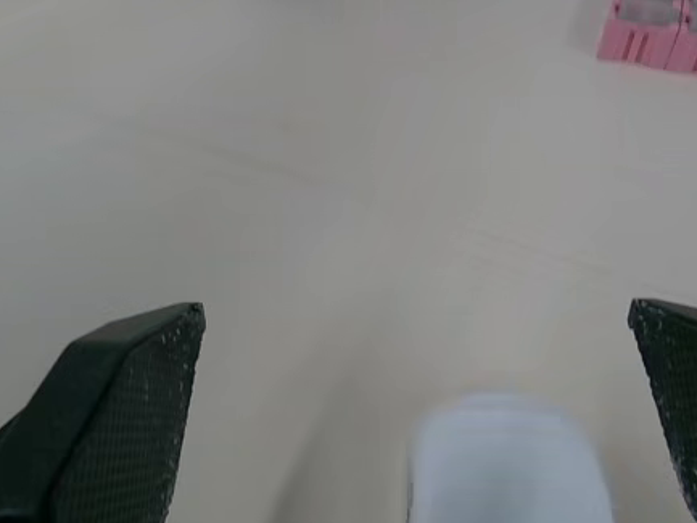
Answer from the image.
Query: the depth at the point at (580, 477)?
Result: Close to 128 millimeters.
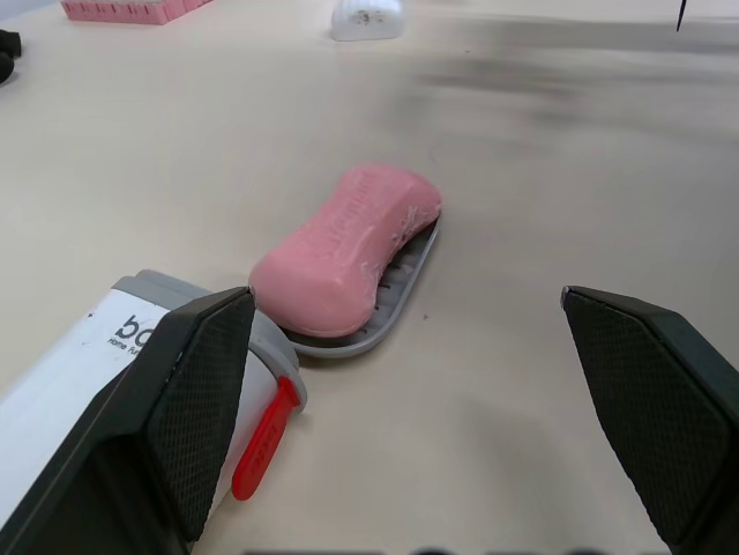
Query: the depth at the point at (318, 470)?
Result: Close to 124 millimeters.
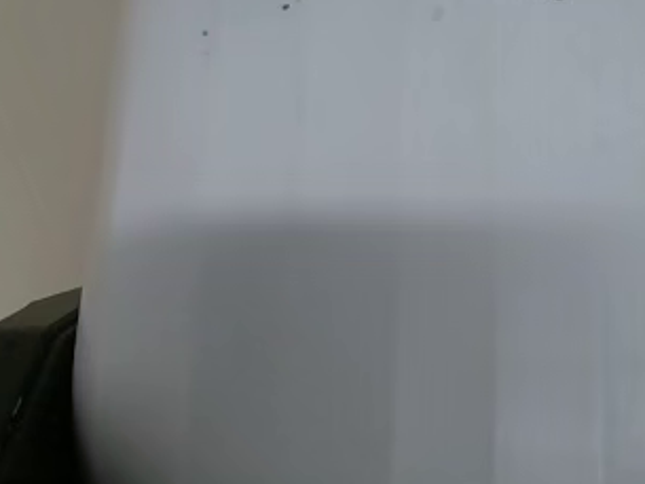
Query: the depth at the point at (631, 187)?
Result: Close to 70 millimeters.
